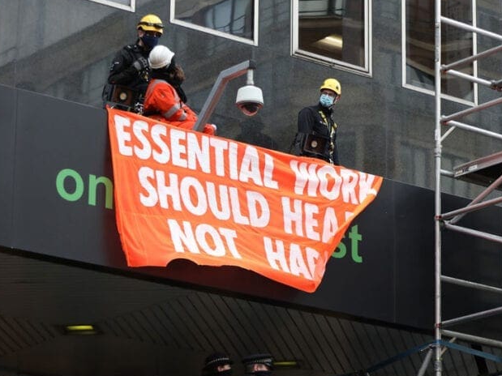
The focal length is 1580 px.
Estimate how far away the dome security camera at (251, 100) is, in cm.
1512.5
